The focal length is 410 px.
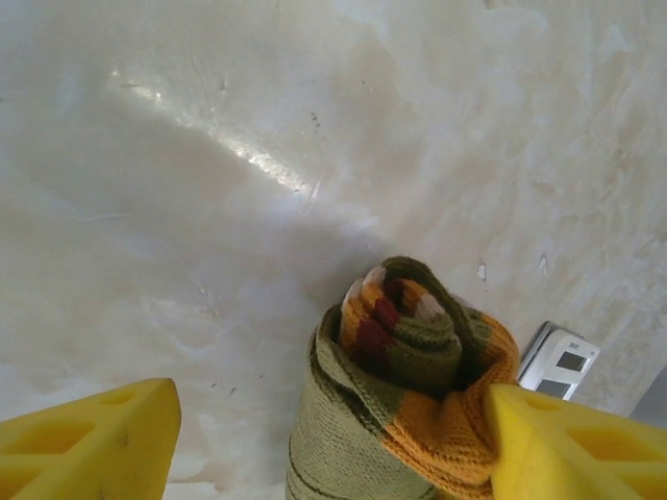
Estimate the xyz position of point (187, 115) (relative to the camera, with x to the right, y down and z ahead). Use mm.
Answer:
(-31, -31, 91)

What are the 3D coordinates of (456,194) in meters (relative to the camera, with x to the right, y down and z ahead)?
(0.049, -0.022, 0.153)

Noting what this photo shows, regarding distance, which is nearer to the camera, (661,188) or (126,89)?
(126,89)

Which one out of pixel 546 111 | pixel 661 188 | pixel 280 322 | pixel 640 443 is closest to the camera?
pixel 640 443

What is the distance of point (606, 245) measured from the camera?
0.248 m

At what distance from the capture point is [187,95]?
0.090 metres

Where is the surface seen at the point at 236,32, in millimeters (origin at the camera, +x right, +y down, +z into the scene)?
(-20, -49, 90)

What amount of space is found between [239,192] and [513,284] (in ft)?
0.510

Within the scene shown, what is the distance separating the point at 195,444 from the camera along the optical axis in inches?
5.27

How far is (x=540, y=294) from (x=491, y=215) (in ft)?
0.279

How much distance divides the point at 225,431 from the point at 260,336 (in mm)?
38

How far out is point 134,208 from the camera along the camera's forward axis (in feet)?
0.307

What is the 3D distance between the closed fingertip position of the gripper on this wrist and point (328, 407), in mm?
14

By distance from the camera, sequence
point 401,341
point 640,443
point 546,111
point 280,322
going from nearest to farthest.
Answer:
point 640,443 < point 401,341 < point 280,322 < point 546,111

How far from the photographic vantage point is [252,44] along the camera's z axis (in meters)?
0.093

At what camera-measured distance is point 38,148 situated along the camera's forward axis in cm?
7.9

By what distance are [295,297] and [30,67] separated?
86 mm

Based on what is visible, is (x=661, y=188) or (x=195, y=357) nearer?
(x=195, y=357)

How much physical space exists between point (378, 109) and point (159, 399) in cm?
9.4

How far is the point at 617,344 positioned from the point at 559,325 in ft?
0.470

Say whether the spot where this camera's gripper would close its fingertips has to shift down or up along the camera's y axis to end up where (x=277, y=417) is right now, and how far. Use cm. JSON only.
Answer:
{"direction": "down", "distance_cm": 2.6}

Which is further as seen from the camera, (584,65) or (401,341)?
(584,65)

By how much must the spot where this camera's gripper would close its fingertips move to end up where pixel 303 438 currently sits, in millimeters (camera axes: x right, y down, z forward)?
(-8, 21, 29)

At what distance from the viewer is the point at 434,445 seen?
0.088 metres

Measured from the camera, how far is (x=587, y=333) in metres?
0.296

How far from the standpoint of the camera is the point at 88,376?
10.4cm

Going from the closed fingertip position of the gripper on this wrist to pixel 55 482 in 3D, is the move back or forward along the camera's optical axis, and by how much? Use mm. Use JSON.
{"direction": "back", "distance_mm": 39}
